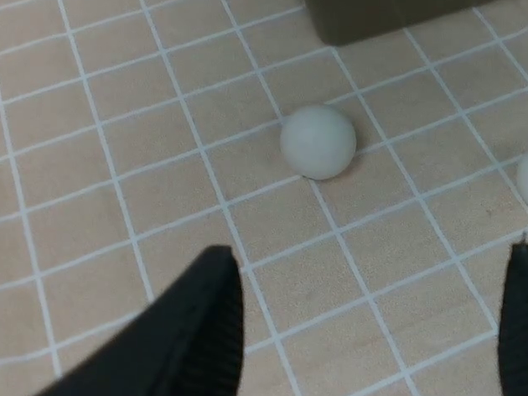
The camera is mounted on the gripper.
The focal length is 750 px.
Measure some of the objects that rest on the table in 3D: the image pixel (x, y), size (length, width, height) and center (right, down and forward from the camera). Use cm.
- white ball: [318, 142]; [3.7, 2.9, 3.7]; [2.9, -2.5, 39.5] cm

